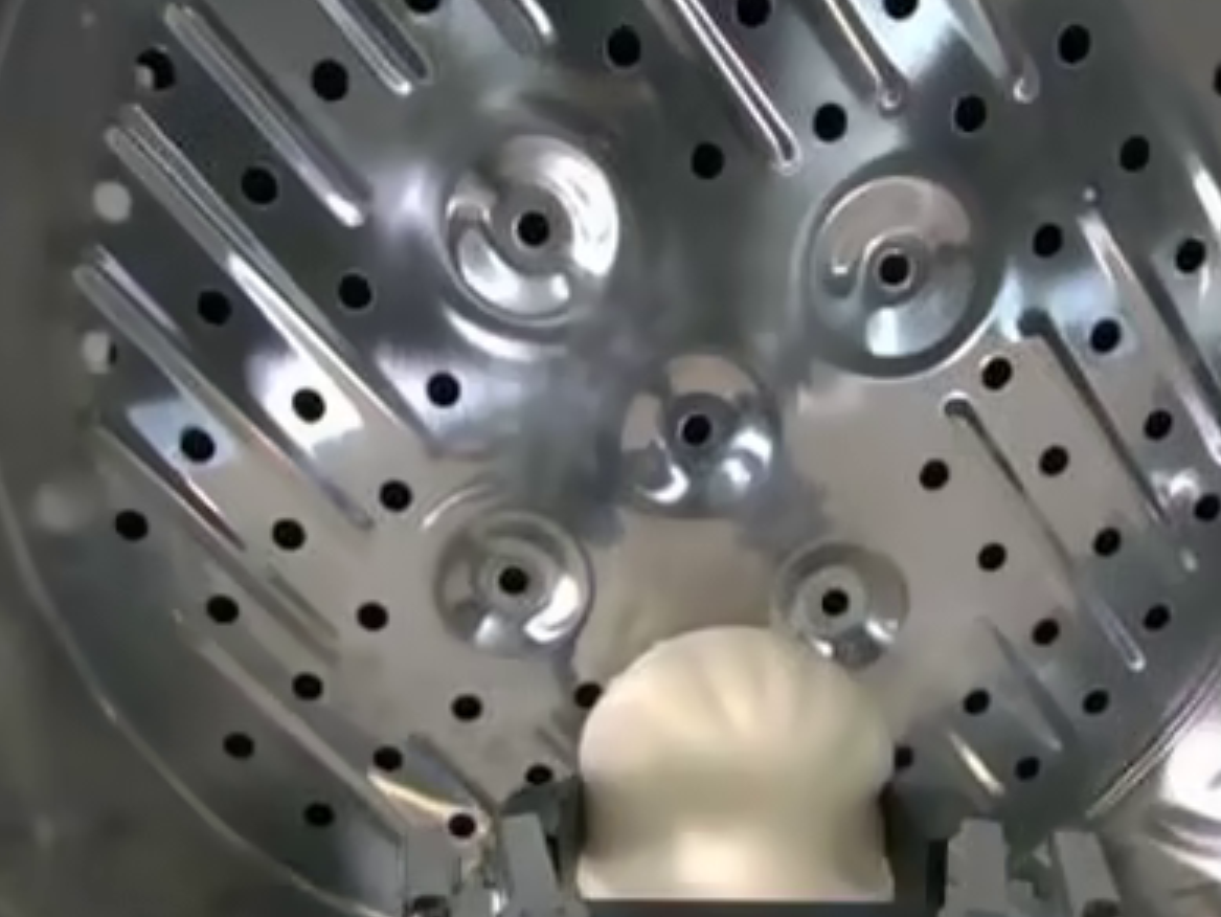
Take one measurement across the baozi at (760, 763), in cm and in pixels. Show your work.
Actual span ≈ 6.9 cm
Opposite edges: (579, 763), (889, 763)
Apparent span = 889 − 579 = 310 px
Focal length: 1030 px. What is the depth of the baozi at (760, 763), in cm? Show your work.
Depth = focal length × actual span / apparent span = 1030 × 6.9 / 310 = 22.9 cm
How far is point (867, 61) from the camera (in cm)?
19.3
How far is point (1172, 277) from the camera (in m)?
0.214
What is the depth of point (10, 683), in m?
0.199
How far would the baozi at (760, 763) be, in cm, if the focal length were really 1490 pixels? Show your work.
Depth = focal length × actual span / apparent span = 1490 × 6.9 / 310 = 33.2 cm
